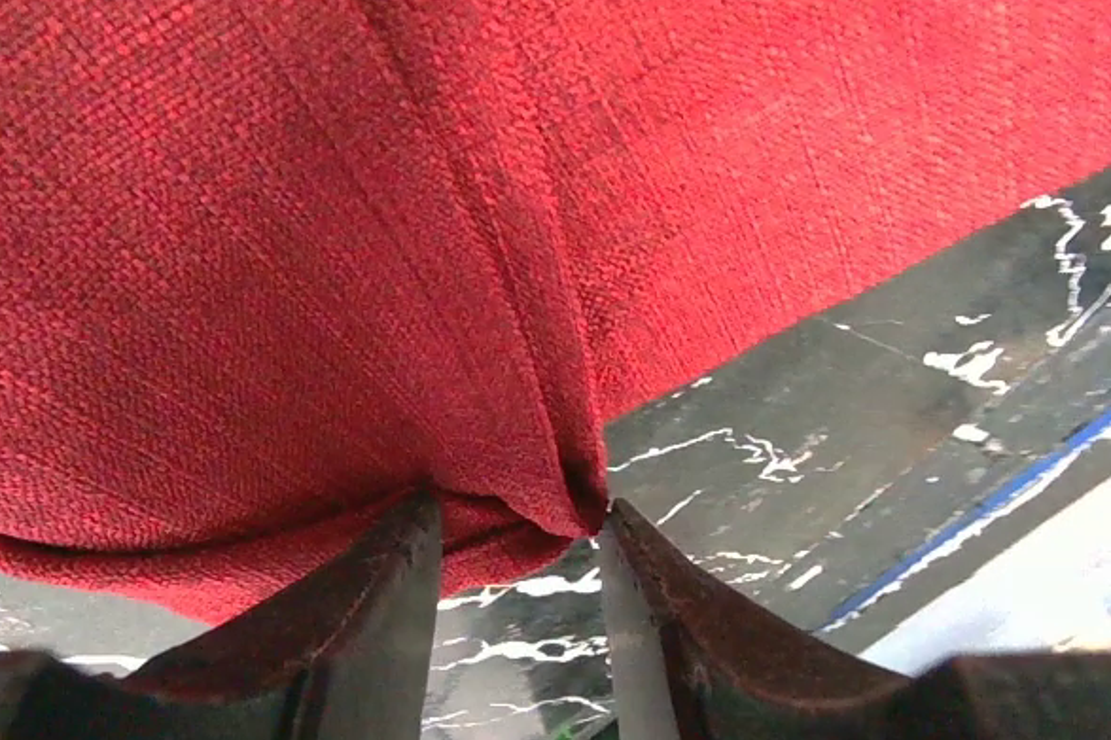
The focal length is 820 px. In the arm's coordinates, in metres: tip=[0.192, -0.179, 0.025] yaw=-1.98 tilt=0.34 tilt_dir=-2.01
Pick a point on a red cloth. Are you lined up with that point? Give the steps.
Red cloth: pixel (245, 233)
Spot straight below the gripper: (515, 504)
Offset right in the picture ≈ -0.031 m
Offset up in the picture ≈ 0.069 m
Picture right, in the arm's axes = (cos(yaw), sin(yaw)) = (cos(-1.98), sin(-1.98)) = (-0.398, -0.917)
Picture up, in the arm's axes = (-sin(yaw), cos(yaw)) = (0.917, -0.398)
Move = offset right × picture right + offset up × picture up = -0.031 × (-0.398, -0.917) + 0.069 × (0.917, -0.398) = (0.076, 0.001) m
New position = tip + move = (0.192, -0.179) + (0.076, 0.001) = (0.268, -0.178) m
Distance to move = √(0.076² + 0.001²) = 0.076 m
Lined up (within 0.02 m)? 0.076 ≥ 0.02, so no
